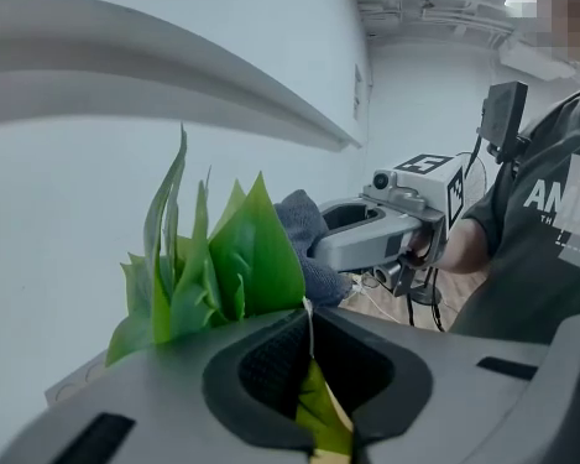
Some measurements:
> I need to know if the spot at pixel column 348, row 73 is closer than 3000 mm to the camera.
yes
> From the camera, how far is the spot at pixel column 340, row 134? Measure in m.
1.458 m from the camera.
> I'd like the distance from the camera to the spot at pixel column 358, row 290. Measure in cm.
That's 167.0 cm.
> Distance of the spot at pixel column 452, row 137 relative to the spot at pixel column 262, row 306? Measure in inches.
My estimate is 106.3 in.
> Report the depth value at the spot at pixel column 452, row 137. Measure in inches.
Its depth is about 62.4 in.
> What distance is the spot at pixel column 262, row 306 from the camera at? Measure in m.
Roughly 0.108 m.
